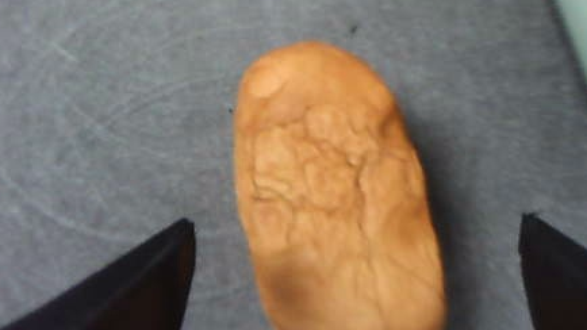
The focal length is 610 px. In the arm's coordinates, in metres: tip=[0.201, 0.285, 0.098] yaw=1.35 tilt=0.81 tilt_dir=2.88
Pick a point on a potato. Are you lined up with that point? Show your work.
Potato: at (336, 207)
Spot straight below the gripper: (355, 260)
Gap right in the image ≈ -0.005 m
Gap up in the image ≈ 0.013 m
Image right, in the arm's axes = (cos(yaw), sin(yaw)) = (cos(1.35), sin(1.35)) = (0.219, 0.976)
Image up, in the arm's axes = (-sin(yaw), cos(yaw)) = (-0.976, 0.219)
Move = gap right × image right + gap up × image up = -0.005 × (0.219, 0.976) + 0.013 × (-0.976, 0.219) = (-0.014, -0.002) m
Goal = tip + move = (0.201, 0.285) + (-0.014, -0.002) = (0.187, 0.283) m
Distance to move = √((-0.014)² + (-0.002)²) = 0.014 m
Lined up (within 0.02 m)? 0.014 < 0.02, so yes
